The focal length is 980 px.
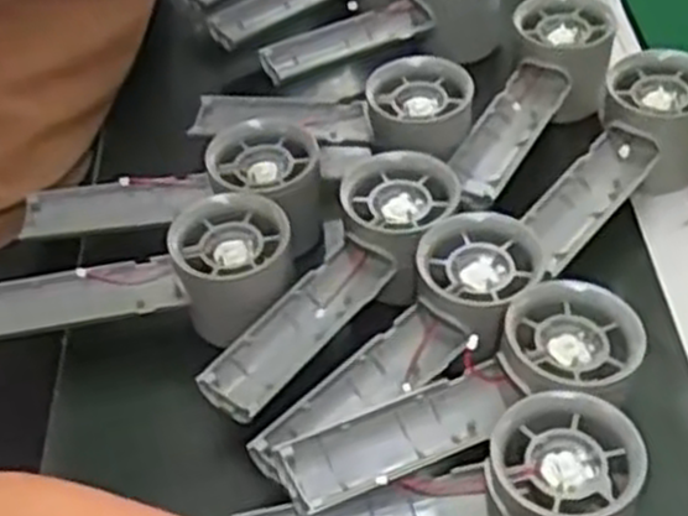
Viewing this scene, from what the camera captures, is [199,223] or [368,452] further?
[199,223]

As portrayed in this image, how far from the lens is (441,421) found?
414 millimetres

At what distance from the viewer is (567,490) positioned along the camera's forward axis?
0.374m

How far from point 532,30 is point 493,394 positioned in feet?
0.811

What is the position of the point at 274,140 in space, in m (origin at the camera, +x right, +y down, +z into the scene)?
(-0.036, -0.061, 0.512)

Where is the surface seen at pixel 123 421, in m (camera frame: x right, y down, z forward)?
(-0.112, 0.083, 0.497)

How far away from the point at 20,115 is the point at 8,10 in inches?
2.17

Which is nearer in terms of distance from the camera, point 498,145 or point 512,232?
point 512,232

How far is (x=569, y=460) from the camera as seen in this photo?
382 millimetres

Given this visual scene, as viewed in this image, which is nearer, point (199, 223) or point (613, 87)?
point (199, 223)

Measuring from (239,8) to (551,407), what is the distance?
359mm

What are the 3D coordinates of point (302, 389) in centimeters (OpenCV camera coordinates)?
(-1.8, 5.8, 42.9)

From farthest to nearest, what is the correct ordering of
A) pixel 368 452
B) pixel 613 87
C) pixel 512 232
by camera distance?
1. pixel 613 87
2. pixel 512 232
3. pixel 368 452

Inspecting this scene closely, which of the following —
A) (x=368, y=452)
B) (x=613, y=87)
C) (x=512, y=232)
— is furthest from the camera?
(x=613, y=87)

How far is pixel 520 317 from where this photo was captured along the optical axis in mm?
420

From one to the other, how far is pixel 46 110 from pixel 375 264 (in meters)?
0.212

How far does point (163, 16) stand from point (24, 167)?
18.1cm

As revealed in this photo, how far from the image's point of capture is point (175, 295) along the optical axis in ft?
1.527

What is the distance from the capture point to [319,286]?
47.2 cm

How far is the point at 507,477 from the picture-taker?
1.220ft

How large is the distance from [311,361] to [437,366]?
5.7 cm

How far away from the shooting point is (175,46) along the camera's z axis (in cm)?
68.3

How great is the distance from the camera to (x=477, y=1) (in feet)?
1.983
